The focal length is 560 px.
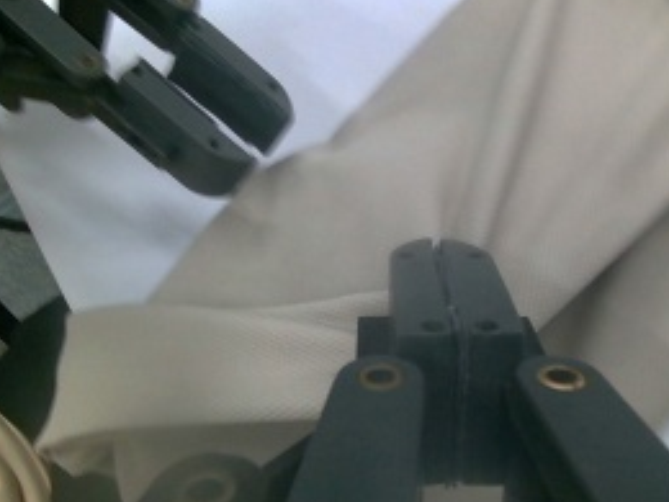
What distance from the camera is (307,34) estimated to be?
24.2 centimetres

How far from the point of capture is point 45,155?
240mm

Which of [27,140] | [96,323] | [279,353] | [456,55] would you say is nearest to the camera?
[279,353]

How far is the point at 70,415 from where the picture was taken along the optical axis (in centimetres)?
14.4

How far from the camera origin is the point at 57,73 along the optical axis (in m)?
0.153

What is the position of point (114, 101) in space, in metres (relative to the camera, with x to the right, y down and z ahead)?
(-0.058, -0.040, 0.155)

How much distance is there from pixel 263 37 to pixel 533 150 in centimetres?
13.6

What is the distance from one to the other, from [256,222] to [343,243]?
0.031 m

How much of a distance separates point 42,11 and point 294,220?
0.283ft

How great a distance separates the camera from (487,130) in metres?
0.179

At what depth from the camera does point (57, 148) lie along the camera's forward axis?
24.1 cm

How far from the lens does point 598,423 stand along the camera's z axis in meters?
0.059

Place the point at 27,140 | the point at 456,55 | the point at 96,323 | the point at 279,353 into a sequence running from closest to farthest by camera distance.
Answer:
the point at 279,353, the point at 96,323, the point at 456,55, the point at 27,140

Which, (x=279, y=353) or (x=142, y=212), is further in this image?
(x=142, y=212)

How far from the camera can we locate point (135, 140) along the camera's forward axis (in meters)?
0.161

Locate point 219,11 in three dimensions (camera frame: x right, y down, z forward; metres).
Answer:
(-0.053, -0.112, 0.267)

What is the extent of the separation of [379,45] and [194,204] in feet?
0.323

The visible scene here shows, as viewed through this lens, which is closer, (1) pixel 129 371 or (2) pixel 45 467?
(1) pixel 129 371

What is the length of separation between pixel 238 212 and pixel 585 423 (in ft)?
0.473

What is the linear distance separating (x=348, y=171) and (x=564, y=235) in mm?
69

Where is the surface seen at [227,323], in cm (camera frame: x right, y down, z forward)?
(-2.8, 1.9, 15.2)

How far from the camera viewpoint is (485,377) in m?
0.076
